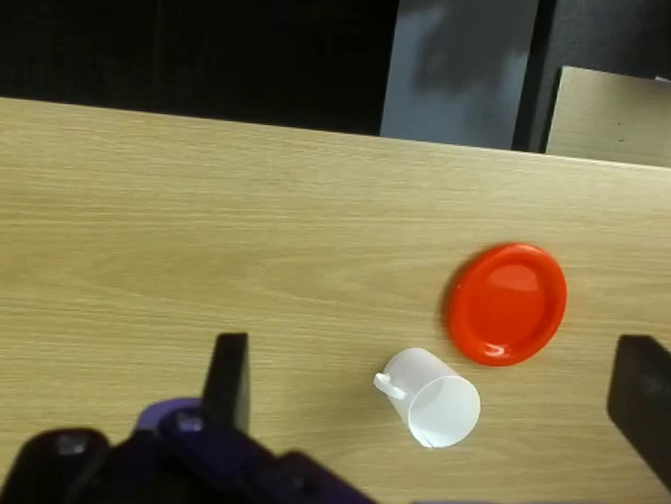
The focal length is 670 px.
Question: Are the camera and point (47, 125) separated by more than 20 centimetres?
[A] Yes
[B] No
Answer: [A] Yes

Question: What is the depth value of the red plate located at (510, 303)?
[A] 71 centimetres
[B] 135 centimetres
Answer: [A] 71 centimetres

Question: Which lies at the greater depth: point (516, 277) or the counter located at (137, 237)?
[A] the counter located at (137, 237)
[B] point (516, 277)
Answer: [B] point (516, 277)

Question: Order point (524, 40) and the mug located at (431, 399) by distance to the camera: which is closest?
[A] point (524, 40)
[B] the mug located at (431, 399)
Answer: [B] the mug located at (431, 399)

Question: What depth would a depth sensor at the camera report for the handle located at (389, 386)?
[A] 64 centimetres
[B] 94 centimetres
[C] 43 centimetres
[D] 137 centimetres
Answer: [A] 64 centimetres

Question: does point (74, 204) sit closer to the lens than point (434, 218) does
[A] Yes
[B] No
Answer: [A] Yes

